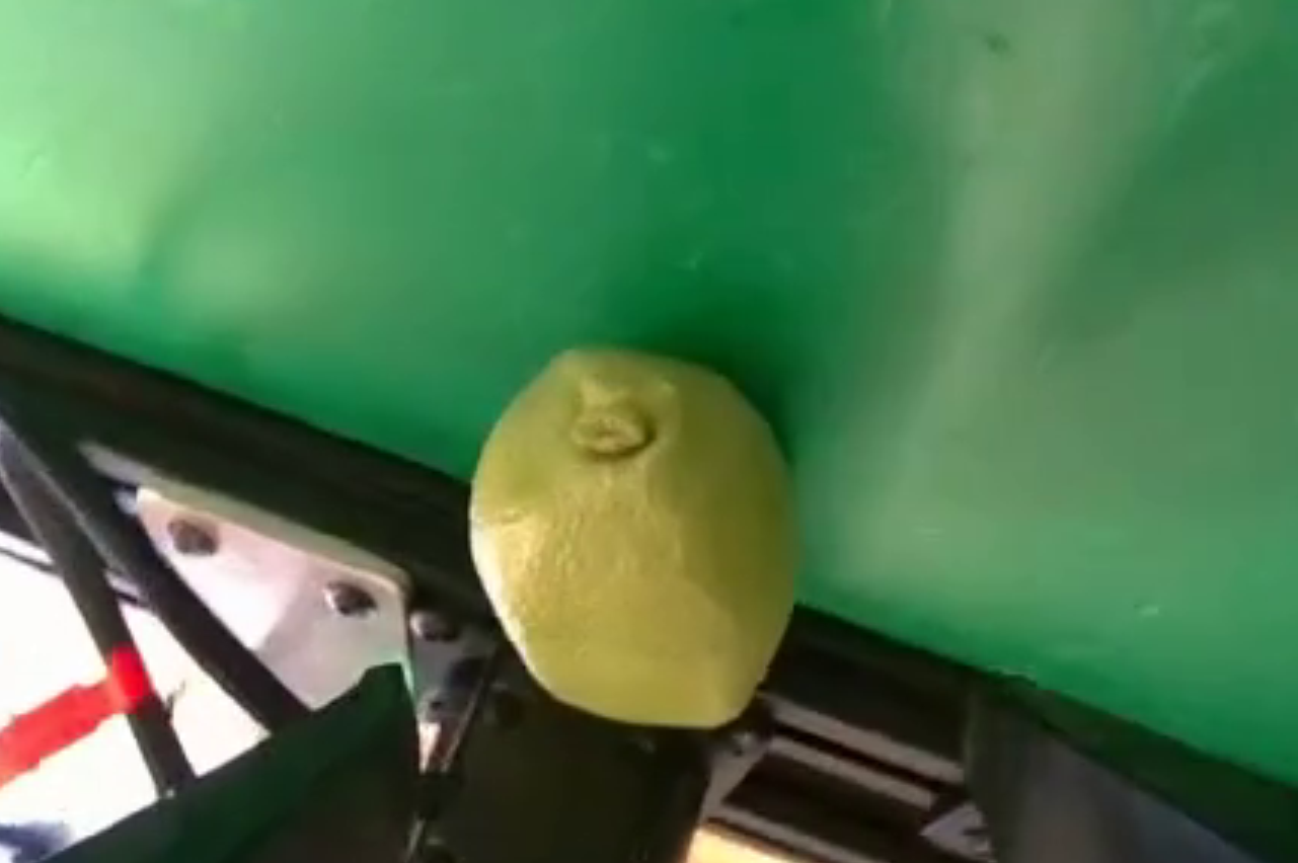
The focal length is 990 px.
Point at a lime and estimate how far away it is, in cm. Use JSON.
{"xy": [630, 539], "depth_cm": 11.9}
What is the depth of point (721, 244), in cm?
12.3
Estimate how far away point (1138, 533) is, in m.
0.141
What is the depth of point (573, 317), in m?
0.140
